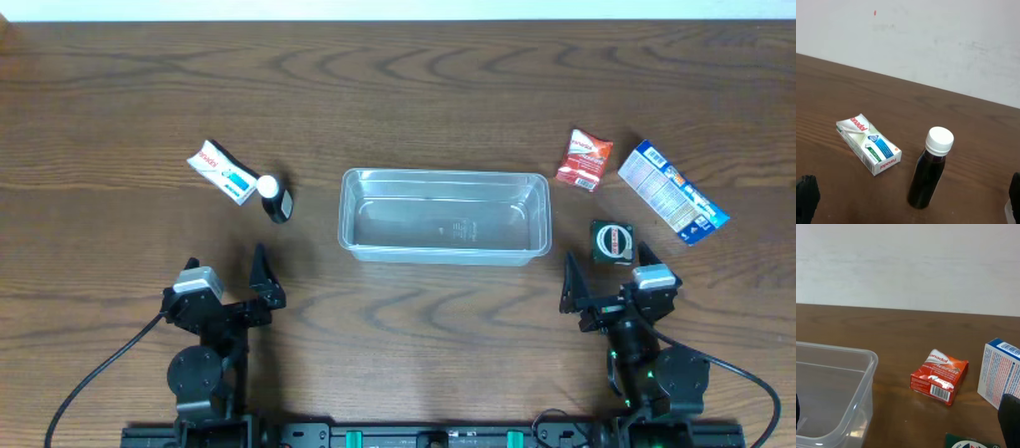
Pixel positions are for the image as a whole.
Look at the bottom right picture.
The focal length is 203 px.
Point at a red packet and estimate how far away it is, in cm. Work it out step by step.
Position in the image: (940, 376)
Opposite edges: (920, 367), (959, 384)
Size in the image = √((959 − 920)² + (384 − 367)²) = 43 px
Actual size ≈ 6.6 cm
Distance = focal length × actual size ÷ size in the image = 203 × 6.6 ÷ 43 = 31.2 cm
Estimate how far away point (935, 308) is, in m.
0.600
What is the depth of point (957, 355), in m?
0.416
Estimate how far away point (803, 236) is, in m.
0.553
